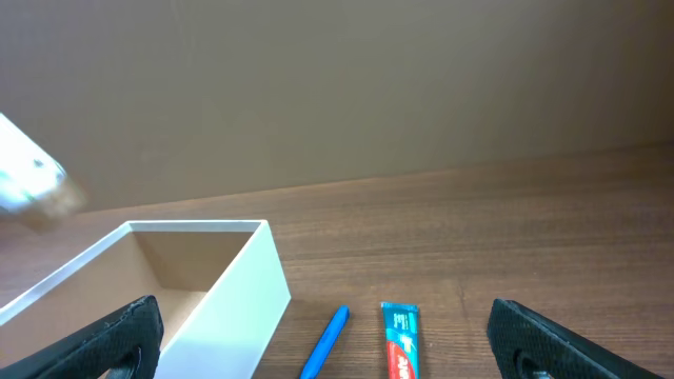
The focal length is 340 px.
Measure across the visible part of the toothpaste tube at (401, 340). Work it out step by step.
Real span ~ 2.6 cm
Endpoints: (386, 340), (417, 340)
Span in pixels = 417 - 386 = 31 px
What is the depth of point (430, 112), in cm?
56.2
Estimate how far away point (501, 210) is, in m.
0.461
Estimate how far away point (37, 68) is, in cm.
58.8
